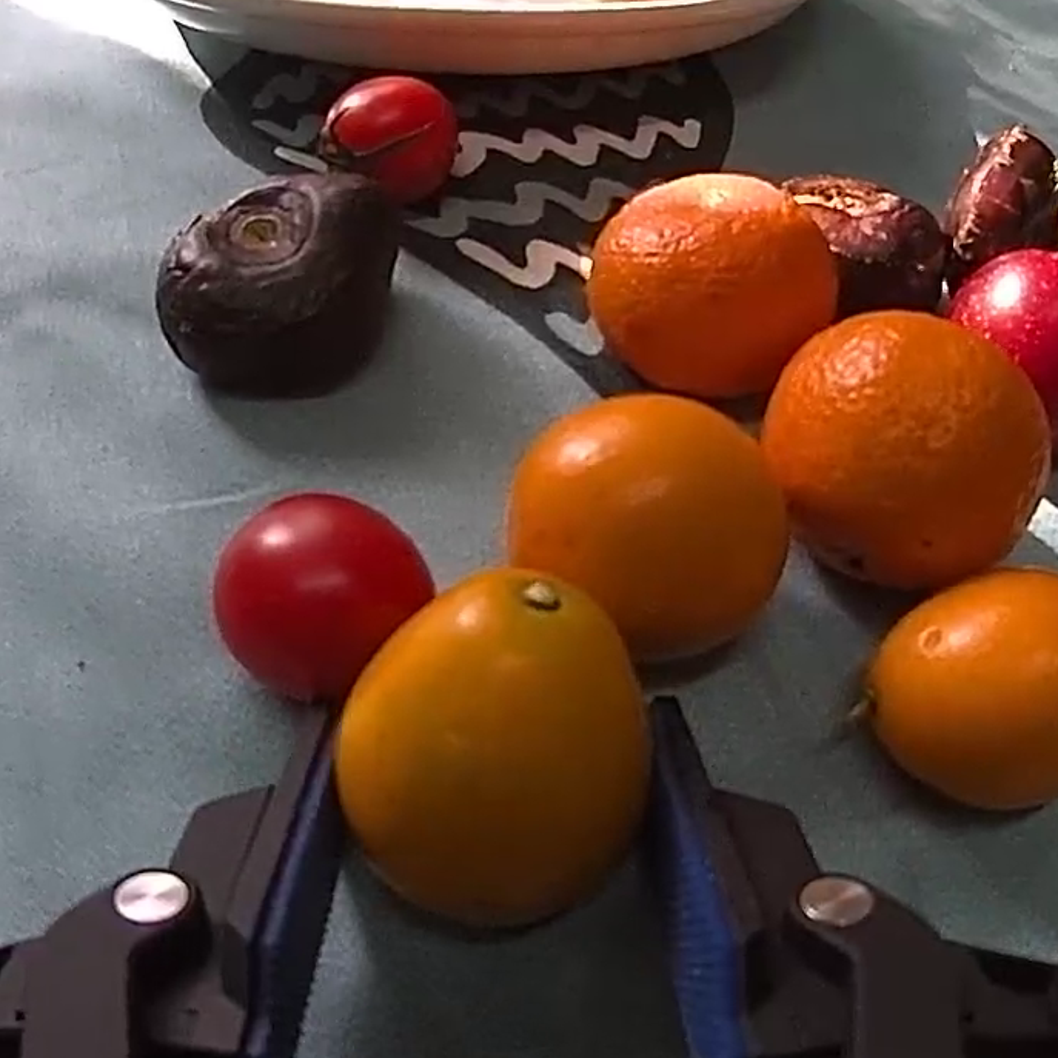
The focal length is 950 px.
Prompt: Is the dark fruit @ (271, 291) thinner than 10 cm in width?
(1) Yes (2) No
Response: 1

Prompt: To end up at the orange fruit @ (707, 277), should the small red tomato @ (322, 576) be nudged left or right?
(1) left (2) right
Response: 2

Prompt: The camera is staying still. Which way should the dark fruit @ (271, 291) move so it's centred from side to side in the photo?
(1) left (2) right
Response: 2

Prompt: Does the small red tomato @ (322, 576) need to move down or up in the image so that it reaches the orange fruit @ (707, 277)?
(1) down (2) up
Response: 2

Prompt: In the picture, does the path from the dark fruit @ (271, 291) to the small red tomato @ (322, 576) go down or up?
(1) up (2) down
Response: 2

